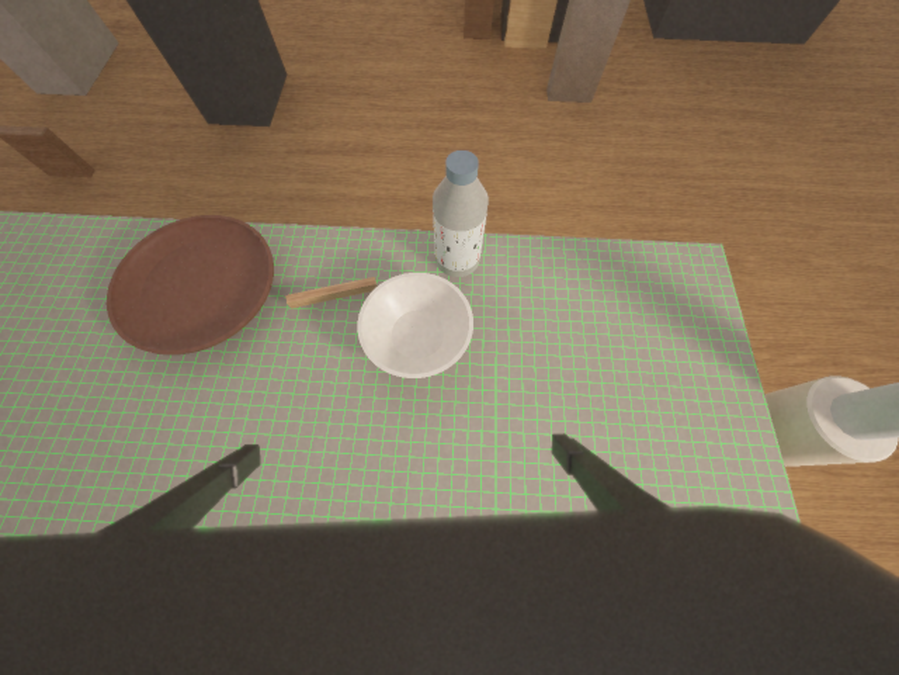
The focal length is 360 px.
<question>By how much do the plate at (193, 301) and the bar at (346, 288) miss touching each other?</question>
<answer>19mm</answer>
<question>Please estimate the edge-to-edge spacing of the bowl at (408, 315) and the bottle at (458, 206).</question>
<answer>27mm</answer>
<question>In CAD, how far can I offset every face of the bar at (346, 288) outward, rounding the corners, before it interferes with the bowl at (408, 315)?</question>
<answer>26mm</answer>
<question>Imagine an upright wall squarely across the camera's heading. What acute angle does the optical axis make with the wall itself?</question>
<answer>22 degrees</answer>
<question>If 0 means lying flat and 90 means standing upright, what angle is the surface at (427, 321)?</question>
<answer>1 degree</answer>
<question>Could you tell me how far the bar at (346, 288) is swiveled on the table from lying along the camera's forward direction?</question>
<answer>75 degrees</answer>
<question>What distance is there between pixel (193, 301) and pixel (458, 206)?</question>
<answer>343mm</answer>
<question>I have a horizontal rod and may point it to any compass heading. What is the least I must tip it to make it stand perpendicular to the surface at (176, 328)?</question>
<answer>90 degrees</answer>
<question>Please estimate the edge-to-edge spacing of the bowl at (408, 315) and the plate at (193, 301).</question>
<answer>120mm</answer>
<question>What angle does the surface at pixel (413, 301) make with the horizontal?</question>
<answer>42 degrees</answer>
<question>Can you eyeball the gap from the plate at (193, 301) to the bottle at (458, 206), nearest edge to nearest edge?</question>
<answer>198mm</answer>
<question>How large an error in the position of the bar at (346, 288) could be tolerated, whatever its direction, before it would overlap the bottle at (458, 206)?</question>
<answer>80mm</answer>
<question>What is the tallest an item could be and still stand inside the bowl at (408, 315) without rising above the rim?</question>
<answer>33mm</answer>
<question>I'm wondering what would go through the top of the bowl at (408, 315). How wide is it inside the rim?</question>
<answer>118mm</answer>
